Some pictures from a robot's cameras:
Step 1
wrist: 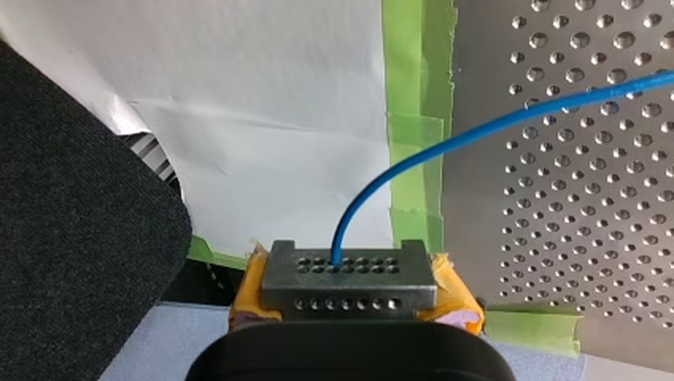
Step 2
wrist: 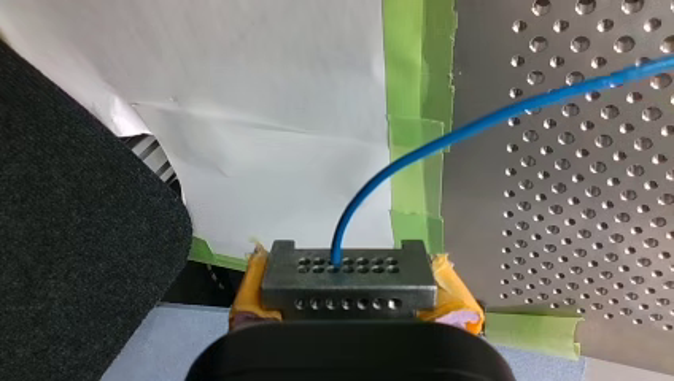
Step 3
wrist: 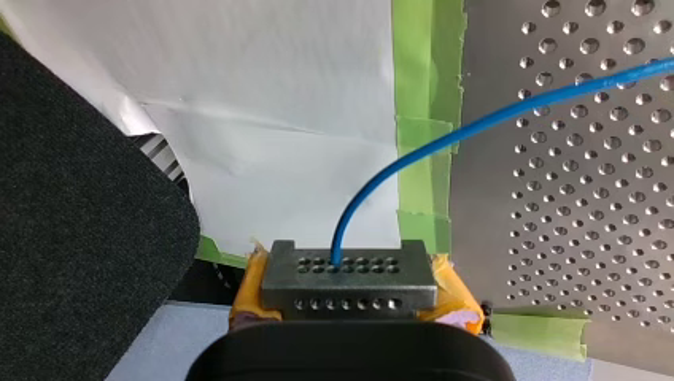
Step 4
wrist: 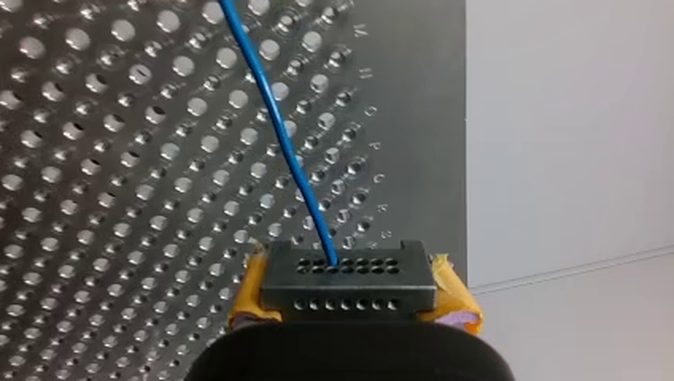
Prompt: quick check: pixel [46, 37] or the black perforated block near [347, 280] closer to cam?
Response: the black perforated block near [347, 280]

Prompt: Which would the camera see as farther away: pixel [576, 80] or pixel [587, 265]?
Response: pixel [587, 265]

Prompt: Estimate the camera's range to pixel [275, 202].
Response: approx. 0.266 meters

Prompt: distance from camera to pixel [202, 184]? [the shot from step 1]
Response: approx. 0.504 meters

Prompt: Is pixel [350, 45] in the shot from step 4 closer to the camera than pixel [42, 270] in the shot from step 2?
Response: yes

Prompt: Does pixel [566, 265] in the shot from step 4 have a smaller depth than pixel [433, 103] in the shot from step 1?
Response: no

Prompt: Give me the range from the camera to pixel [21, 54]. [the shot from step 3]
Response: approx. 0.440 meters

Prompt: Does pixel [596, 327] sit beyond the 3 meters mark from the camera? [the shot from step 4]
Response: no

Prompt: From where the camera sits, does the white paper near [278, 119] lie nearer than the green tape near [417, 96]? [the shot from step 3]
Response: no

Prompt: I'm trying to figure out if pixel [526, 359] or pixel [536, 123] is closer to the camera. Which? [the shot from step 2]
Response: pixel [536, 123]

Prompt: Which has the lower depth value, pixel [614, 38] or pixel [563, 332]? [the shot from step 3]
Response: pixel [614, 38]

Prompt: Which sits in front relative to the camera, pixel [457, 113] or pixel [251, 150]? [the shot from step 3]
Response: pixel [457, 113]

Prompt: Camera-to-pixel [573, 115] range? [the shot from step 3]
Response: approx. 0.278 meters

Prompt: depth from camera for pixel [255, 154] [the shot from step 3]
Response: approx. 0.433 meters

